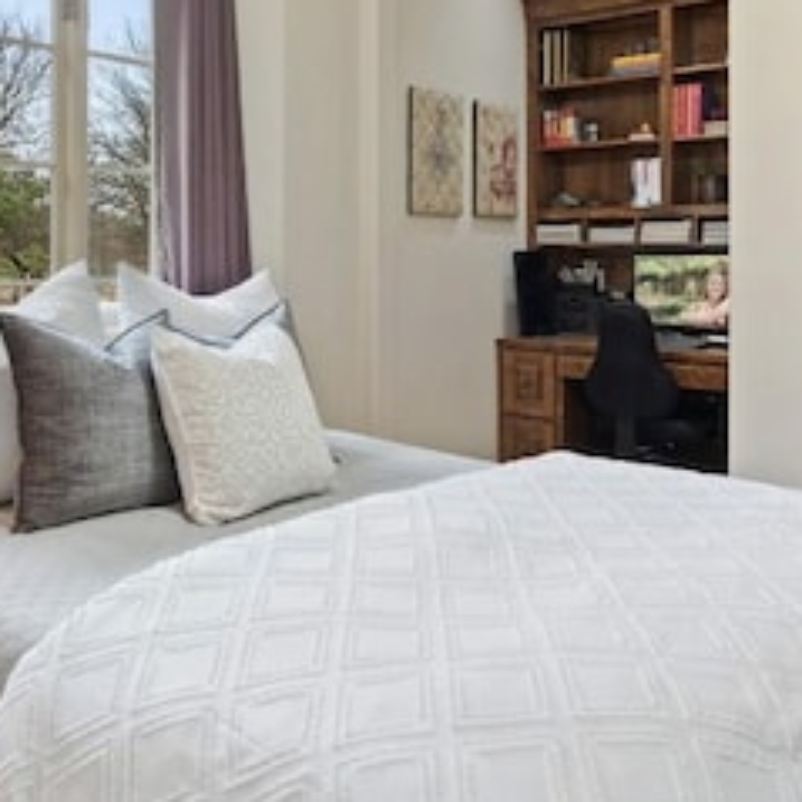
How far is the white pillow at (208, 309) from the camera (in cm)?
250.0
